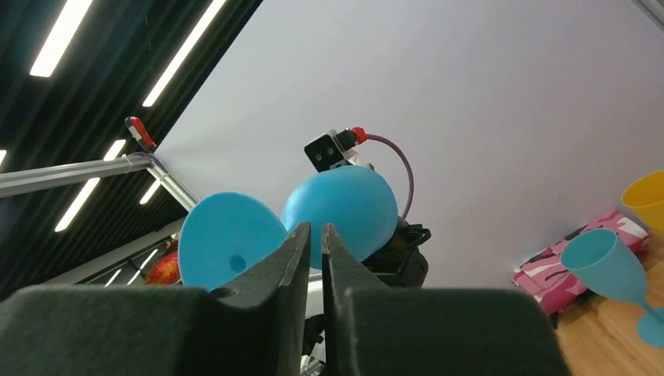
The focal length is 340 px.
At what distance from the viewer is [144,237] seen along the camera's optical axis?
4526mm

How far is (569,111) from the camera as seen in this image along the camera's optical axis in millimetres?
696

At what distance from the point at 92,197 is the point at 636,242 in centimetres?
384.6

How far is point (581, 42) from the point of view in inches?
26.20

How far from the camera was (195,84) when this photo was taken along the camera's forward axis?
2942 millimetres

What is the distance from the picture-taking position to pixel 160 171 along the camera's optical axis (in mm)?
913

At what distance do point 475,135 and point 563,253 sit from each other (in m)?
0.310

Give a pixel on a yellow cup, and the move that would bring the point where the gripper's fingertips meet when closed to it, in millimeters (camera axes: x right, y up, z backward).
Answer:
[646,200], offset (487, -3, -356)

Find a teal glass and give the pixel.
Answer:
(615, 265)

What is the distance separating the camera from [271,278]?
0.085 metres

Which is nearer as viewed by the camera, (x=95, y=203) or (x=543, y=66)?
(x=543, y=66)

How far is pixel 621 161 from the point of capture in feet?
2.277

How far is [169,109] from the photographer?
2913mm

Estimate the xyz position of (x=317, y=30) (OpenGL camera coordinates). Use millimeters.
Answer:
(-27, 356, -770)

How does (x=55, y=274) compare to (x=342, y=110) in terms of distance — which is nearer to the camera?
(x=342, y=110)

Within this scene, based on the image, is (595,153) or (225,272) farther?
(595,153)

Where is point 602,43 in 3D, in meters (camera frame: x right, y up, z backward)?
(0.540, 0.282, -0.658)

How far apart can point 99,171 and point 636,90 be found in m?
1.149

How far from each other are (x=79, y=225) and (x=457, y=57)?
3.908 meters
